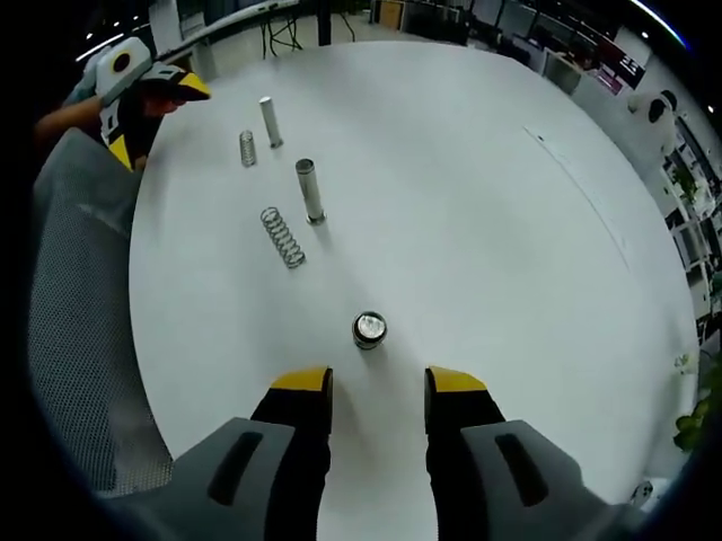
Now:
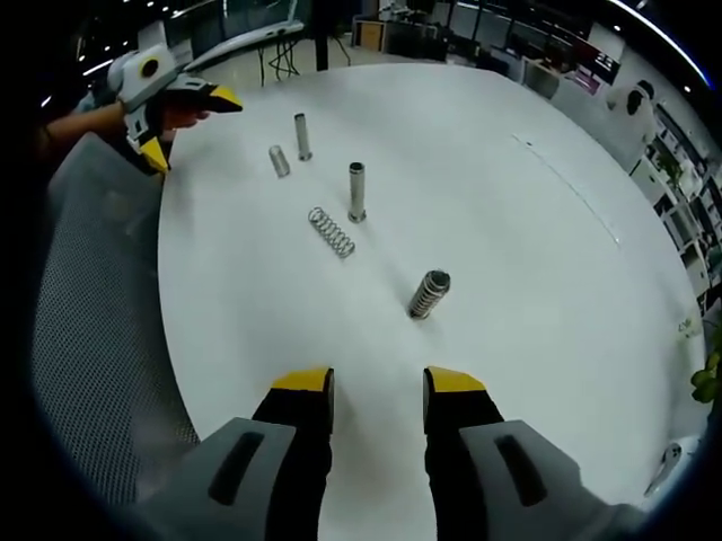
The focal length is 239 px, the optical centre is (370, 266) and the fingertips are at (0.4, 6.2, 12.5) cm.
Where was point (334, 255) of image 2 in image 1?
[283, 263]
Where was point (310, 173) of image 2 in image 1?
[279, 162]
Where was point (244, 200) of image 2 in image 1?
[212, 190]
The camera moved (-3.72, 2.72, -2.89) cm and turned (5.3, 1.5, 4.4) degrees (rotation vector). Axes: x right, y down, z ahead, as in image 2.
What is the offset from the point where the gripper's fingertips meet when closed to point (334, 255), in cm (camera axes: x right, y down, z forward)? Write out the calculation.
Match in image 1: (283, 263)
Lens distortion: small
Corrected for the turn = (283, 263) rotated by (-5.3, -1.5, -4.4) degrees = (276, 292)
Shift in x = 276 − 334 = -58 px
Pixels from centre = 276 − 370 = -94 px
Depth = (focal length × move right − pixels from centre × move ahead) ÷ shift = (239 × (-3.72) − (-94) × (-2.89)) ÷ (-58) = (-889.08 − 271.66) ÷ (-58) = -1160.74 ÷ (-58) = 20.0 cm
Right of the camera = (x − centre x) × depth ÷ focal length = (334 − 370) × 20.0 ÷ 239 = -3.0 cm
Down from the camera = (y − centre y) × depth ÷ focal length = (255 − 266) × 20.0 ÷ 239 = -0.9 cm
From the fingertips = (right, down, depth) − fingertips = (-3.0, -0.9, 20.0) − (0.4, 6.2, 12.5) = (-3.4, -7.1, 7.5) cm
Between the fingers? no
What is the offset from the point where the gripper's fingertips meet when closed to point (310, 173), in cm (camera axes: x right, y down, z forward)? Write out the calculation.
Match in image 1: (279, 162)
Lens distortion: too large to triangulate
Depth by eye ≈ 24.6 cm
Right of the camera ≈ -6.6 cm
Down from the camera ≈ -10.4 cm
From the fingertips = (right, down, depth) − fingertips = (-6.6, -10.4, 24.6) − (0.4, 6.2, 12.5) = (-7.0, -16.6, 12.1) cm
Between the fingers? no
